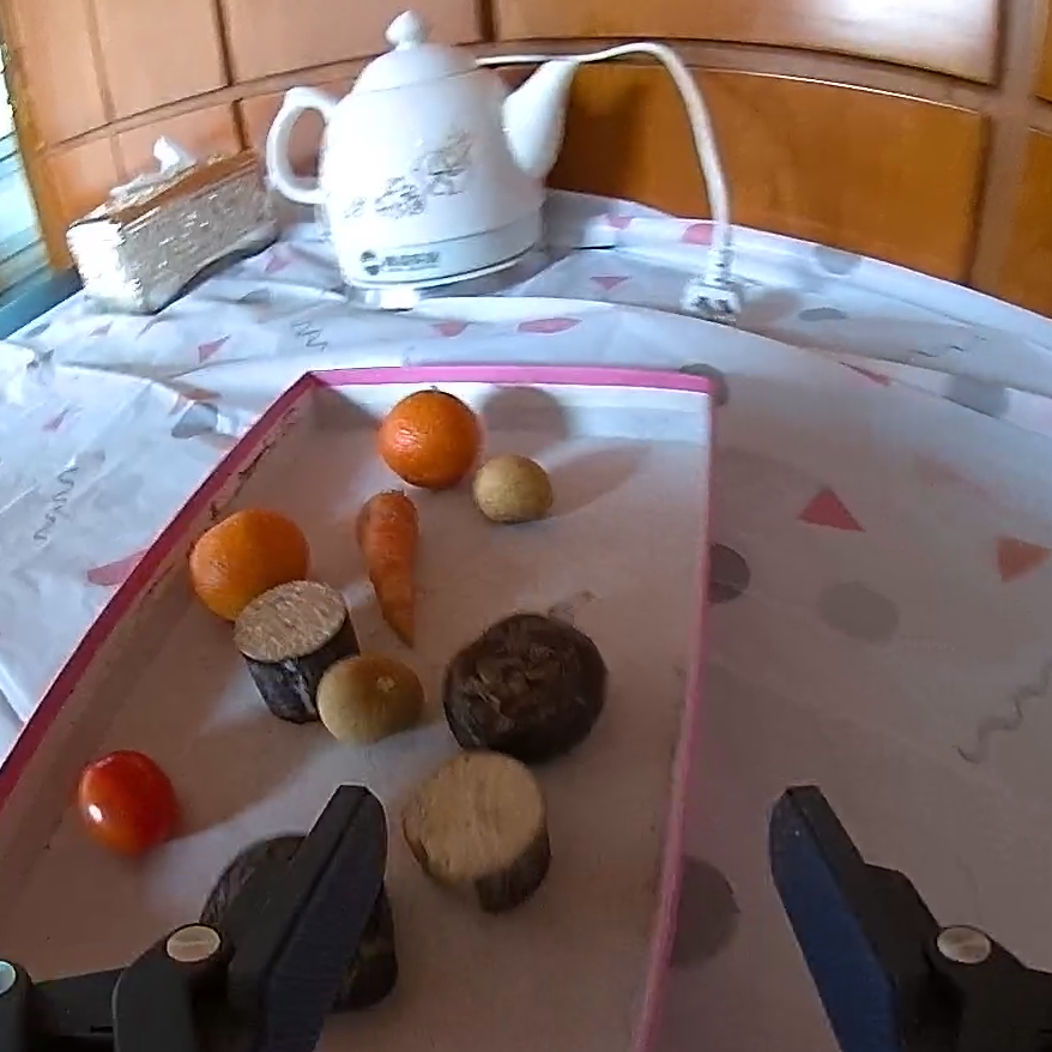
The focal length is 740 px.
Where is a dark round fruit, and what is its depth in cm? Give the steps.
Position in the image: (528, 684)
Edges: (448, 668), (603, 705)
Span in pixels = sqrt((603 - 448)^2 + (705 - 668)^2) = 159 px
True span ≈ 4.3 cm
Depth = focal length * true span / span in pixels = 740 * 4.3 / 159 = 20.0 cm
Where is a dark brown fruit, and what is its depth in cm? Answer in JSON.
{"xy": [368, 981], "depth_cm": 14.2}
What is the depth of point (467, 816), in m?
0.162
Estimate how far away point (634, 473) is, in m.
0.289
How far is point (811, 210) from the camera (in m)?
0.422
